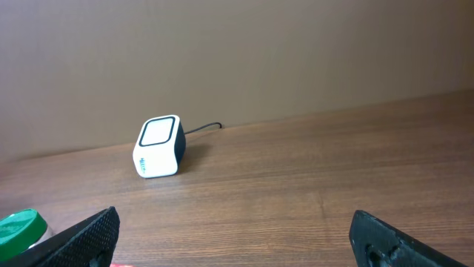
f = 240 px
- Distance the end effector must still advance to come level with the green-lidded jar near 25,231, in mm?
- 139 millimetres
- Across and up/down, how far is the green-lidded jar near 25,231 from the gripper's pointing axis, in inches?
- left 10.0 inches, down 6.2 inches
